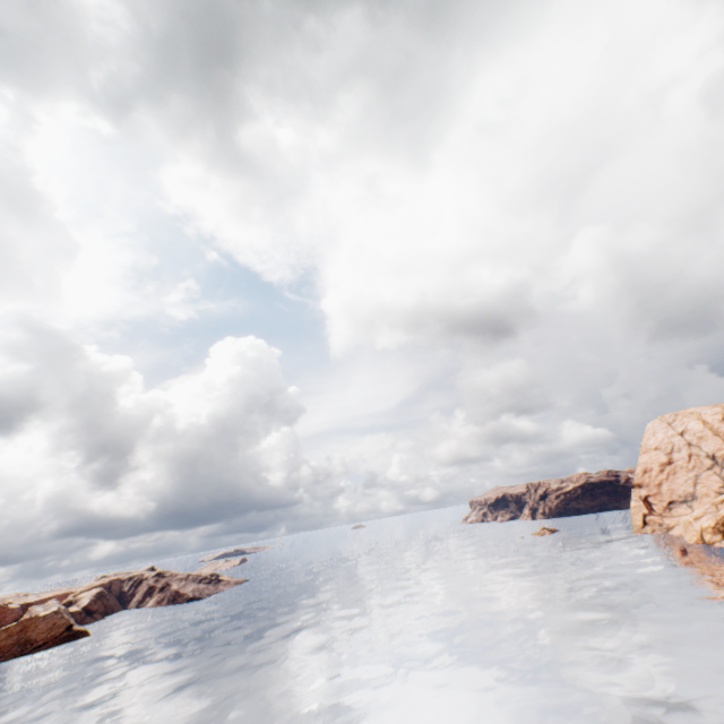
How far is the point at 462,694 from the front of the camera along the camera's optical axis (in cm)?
3384

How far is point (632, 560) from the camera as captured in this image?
223 ft

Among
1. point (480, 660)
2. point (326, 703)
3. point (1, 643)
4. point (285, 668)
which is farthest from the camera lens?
point (1, 643)

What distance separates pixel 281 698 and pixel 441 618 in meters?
26.6

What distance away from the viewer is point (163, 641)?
230 feet

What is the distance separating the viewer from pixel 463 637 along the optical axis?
46.8 metres

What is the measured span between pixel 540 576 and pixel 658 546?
91.7 ft

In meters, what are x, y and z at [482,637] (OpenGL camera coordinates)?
(15.18, -34.72, -45.62)

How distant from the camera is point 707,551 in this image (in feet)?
214

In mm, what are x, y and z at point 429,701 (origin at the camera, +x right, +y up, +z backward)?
(6235, -31488, -33531)

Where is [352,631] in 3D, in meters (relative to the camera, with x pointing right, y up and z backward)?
(-1.50, -42.09, -56.47)

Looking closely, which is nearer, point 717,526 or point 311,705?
point 311,705

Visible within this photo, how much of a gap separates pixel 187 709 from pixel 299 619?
31.0 metres

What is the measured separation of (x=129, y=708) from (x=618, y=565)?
7866 cm

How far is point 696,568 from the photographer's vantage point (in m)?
57.0

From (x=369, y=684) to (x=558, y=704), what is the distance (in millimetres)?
18877

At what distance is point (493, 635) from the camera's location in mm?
45719

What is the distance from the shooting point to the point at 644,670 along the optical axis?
3244 centimetres

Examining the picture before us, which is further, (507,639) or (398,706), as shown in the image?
(507,639)

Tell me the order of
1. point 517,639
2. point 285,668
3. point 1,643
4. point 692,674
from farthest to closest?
1. point 1,643
2. point 285,668
3. point 517,639
4. point 692,674

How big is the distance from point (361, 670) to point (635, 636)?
30416 millimetres

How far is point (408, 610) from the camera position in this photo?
62.2 metres

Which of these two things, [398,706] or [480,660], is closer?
[398,706]
